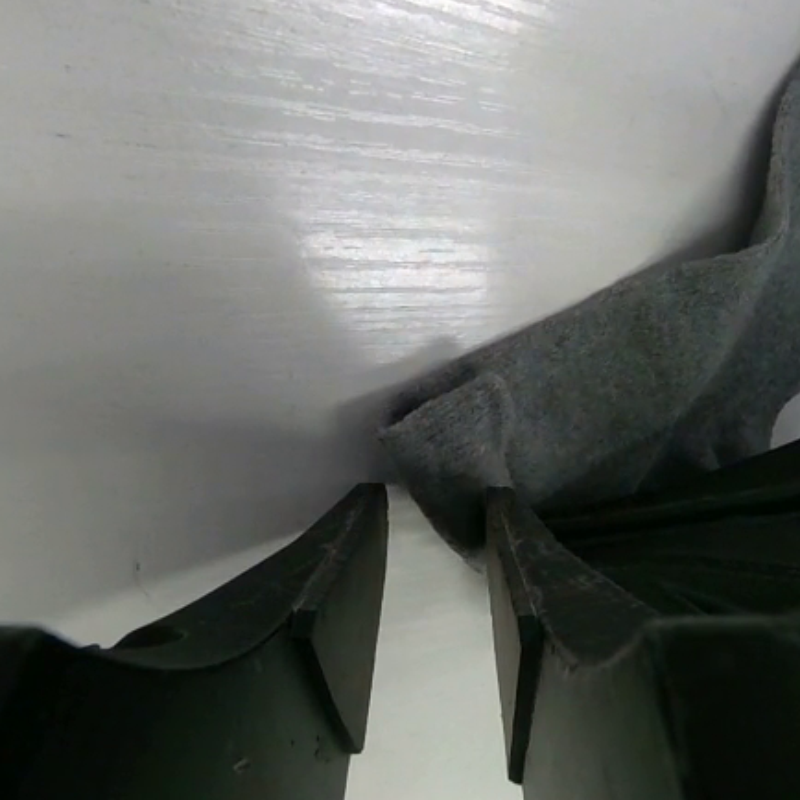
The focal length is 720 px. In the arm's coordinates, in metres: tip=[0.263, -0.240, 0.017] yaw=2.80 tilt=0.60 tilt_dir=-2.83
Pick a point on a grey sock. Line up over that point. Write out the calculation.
Grey sock: at (660, 380)
Going straight down, the gripper lands at: (427, 490)
Offset right in the image ≈ 0.062 m
Offset up in the image ≈ 0.011 m
Image right, in the arm's axes = (cos(yaw), sin(yaw)) = (cos(2.80), sin(2.80)) = (-0.942, 0.335)
Image up, in the arm's axes = (-sin(yaw), cos(yaw)) = (-0.335, -0.942)
Move = offset right × image right + offset up × image up = 0.062 × (-0.942, 0.335) + 0.011 × (-0.335, -0.942) = (-0.062, 0.010) m
New position = tip + move = (0.263, -0.240) + (-0.062, 0.010) = (0.201, -0.230) m
Distance to move = √((-0.062)² + 0.010²) = 0.063 m
Already lined up (within 0.02 m)? 0.063 ≥ 0.02, so no
